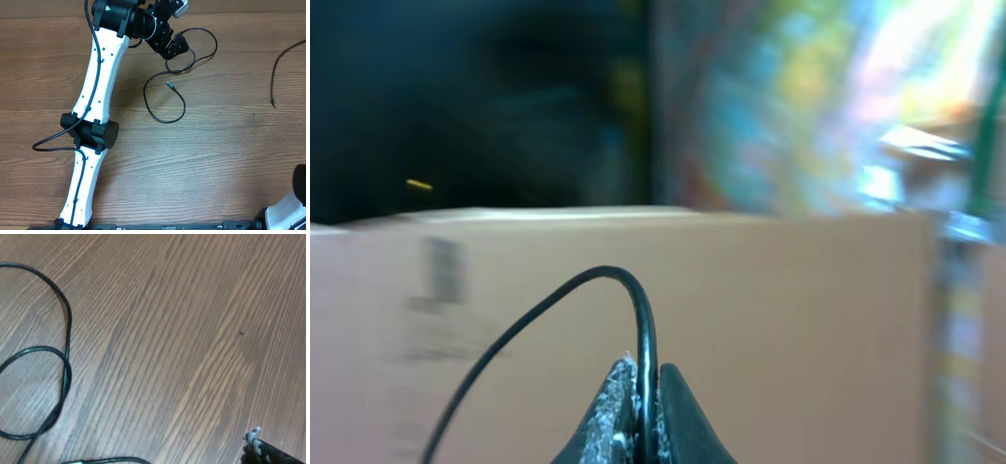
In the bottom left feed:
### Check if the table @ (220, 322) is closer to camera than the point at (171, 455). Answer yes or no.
No.

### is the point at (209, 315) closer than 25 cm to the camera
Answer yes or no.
No.

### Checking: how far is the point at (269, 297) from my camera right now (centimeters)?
In this image, the depth of the point at (269, 297) is roughly 47.7 cm.

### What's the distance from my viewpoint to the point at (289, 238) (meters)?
The distance from the camera to the point at (289, 238) is 0.537 m.

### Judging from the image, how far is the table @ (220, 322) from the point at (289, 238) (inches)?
The actual distance between the table @ (220, 322) and the point at (289, 238) is close to 9.1 in.

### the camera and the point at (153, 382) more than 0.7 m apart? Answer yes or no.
No.

